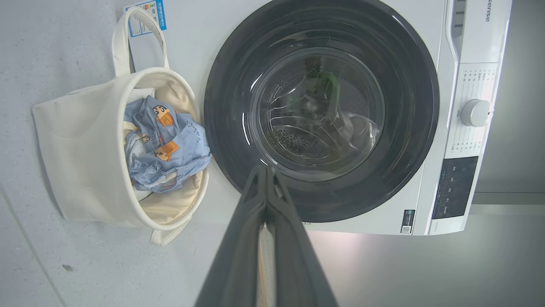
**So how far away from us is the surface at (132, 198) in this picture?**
Close to 325 millimetres.

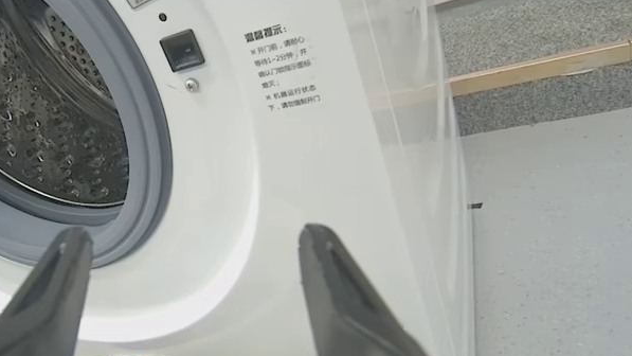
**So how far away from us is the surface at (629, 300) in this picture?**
Close to 678 millimetres.

